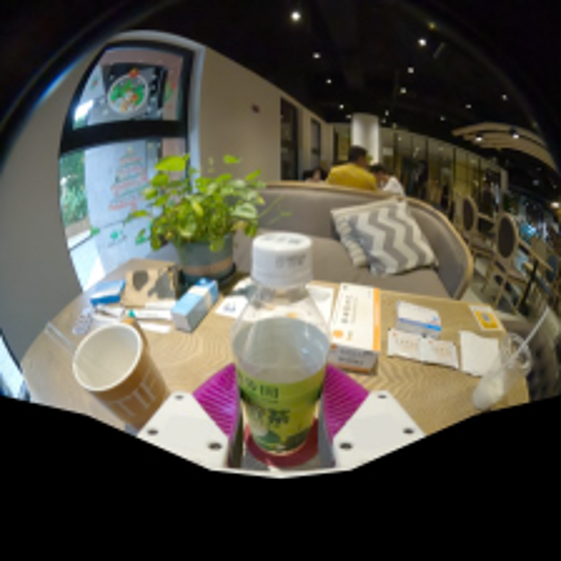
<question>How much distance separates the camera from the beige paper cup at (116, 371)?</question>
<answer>It's about 6.9 inches away.</answer>
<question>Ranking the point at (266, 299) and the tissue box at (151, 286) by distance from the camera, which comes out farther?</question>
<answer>The tissue box at (151, 286).</answer>
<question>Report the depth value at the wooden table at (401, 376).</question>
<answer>That's 10.4 inches.</answer>
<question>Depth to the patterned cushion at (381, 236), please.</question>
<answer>Depth: 39.2 inches.</answer>
